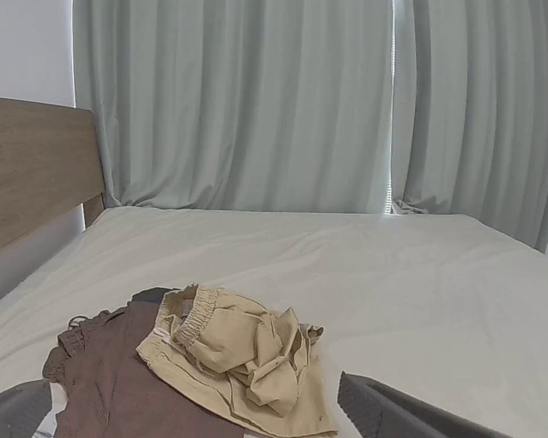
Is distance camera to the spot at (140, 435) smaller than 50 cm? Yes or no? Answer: yes
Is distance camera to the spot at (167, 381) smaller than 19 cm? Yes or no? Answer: no
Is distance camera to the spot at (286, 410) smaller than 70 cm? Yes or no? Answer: yes
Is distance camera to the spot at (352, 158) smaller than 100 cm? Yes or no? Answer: no
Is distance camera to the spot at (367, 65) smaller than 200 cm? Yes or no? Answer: yes
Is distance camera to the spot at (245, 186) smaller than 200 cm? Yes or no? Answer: yes
